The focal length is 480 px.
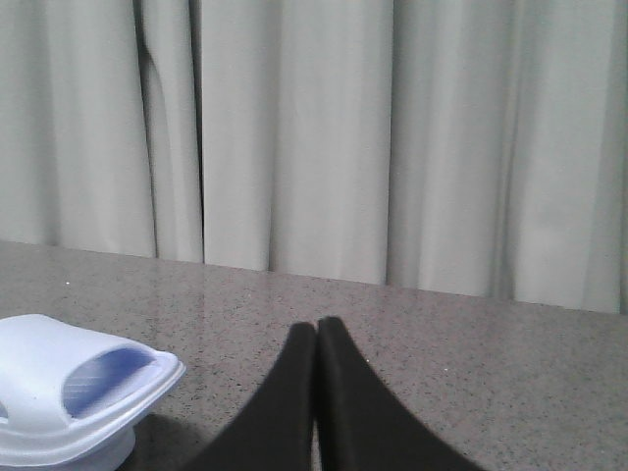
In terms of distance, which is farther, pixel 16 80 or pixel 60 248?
pixel 60 248

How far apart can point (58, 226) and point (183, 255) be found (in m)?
0.221

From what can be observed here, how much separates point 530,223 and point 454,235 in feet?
0.306

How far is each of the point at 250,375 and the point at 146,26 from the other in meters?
0.494

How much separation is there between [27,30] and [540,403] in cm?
78.0

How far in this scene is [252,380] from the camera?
0.421m

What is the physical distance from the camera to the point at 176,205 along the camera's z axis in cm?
68.7

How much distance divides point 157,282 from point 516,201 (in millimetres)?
474

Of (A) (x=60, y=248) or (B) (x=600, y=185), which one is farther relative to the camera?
(A) (x=60, y=248)

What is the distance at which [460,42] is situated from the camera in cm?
57.0

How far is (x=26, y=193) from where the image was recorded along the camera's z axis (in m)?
0.728

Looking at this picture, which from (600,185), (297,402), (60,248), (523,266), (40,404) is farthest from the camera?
(60,248)

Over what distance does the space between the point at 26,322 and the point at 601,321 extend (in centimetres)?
59.3

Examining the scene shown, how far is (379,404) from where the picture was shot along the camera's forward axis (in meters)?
0.077

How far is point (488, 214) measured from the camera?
619mm

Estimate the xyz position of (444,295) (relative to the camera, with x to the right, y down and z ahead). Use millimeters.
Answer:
(167, 93, 632)

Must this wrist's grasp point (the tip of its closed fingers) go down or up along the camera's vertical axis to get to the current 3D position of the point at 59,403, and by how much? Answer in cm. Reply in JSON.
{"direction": "down", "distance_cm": 5.8}

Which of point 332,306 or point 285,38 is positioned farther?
point 285,38

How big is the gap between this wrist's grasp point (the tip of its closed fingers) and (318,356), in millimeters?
23

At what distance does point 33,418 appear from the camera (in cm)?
24.1

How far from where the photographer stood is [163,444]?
33.9 centimetres

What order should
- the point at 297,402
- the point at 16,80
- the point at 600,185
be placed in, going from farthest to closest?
the point at 16,80
the point at 600,185
the point at 297,402

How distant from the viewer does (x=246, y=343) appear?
48.2 centimetres

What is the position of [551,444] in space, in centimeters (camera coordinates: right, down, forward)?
(17.4, 16.3, 36.0)

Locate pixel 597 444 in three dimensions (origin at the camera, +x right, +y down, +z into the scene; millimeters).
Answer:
(209, 164, 361)

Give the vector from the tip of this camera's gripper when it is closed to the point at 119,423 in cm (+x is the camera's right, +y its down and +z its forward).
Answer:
(-10.0, 6.7, 12.4)

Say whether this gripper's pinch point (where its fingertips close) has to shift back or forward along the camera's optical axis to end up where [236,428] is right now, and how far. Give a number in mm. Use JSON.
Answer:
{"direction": "back", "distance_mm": 46}
